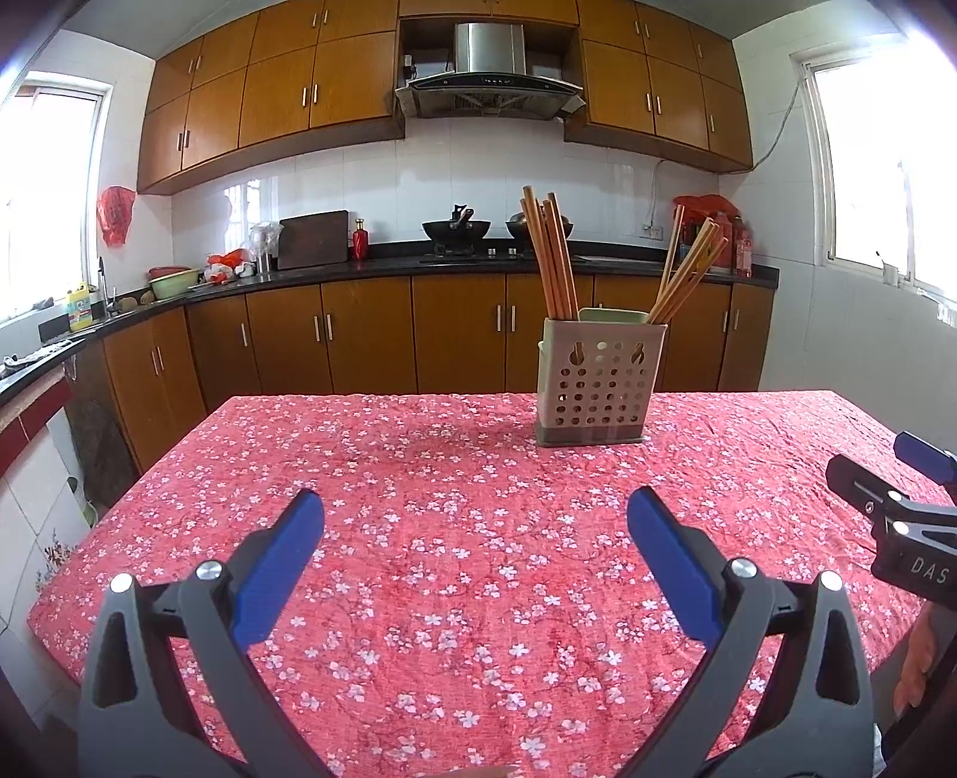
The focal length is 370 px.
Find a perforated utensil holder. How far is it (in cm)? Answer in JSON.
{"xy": [596, 363], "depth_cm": 36.4}
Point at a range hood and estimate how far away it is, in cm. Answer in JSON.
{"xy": [490, 82], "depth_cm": 119.6}
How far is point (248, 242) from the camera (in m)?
1.679
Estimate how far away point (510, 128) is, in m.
1.660
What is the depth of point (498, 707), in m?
0.144
